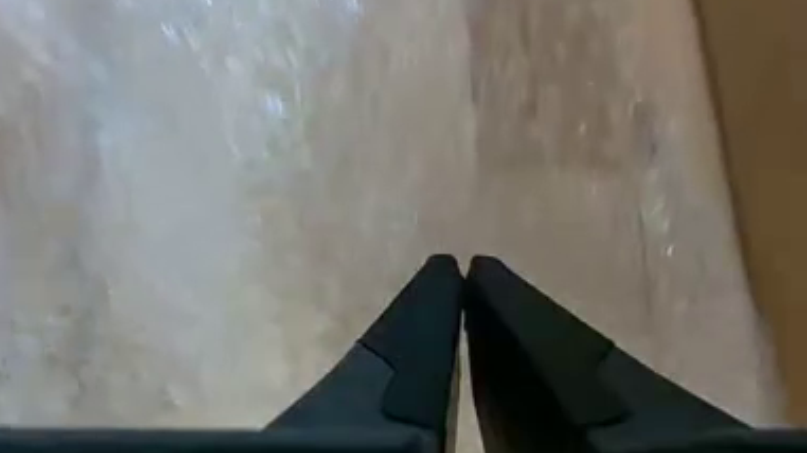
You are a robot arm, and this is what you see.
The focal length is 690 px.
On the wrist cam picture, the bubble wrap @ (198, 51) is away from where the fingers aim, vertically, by 3 cm up.
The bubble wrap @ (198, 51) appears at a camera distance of 14 cm.
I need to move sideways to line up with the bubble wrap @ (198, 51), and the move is 6 cm to the left.
